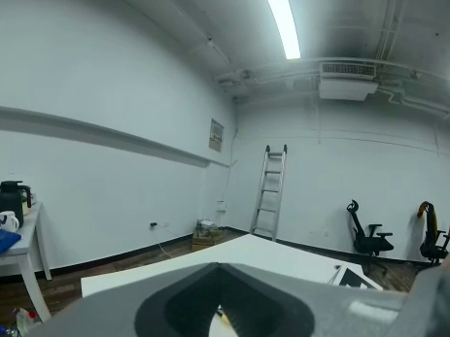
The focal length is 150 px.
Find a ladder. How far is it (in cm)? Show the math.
Location: (268, 173)
Opposite edges: (263, 232), (275, 153)
Apparent span = √((275 - 263)² + (232 - 153)²) = 80 px
Actual span ≈ 149.8 cm
Distance = focal length × actual span / apparent span = 150 × 149.8 / 80 = 280.9 cm
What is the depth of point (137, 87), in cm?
132.7
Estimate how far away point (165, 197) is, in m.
1.966
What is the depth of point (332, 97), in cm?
192.0
